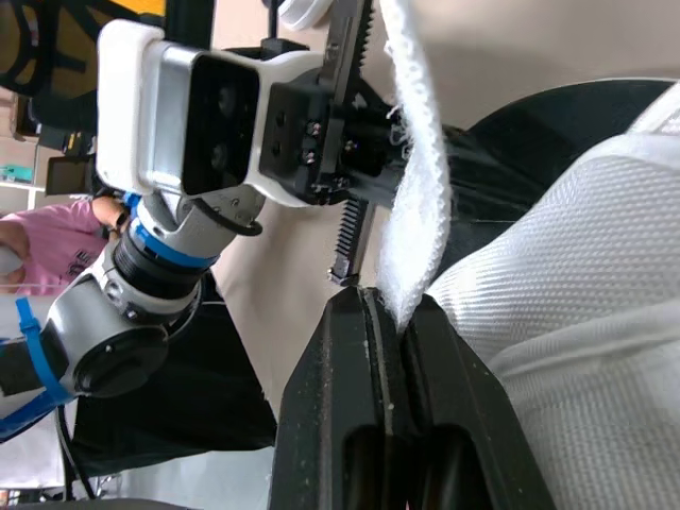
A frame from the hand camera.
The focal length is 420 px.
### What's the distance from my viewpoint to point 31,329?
270mm.

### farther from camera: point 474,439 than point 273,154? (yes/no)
No.

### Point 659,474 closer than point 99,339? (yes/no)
Yes.

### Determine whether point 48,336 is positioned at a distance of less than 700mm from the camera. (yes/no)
Yes.

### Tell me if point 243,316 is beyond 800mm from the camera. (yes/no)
No.

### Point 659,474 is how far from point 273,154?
137mm.

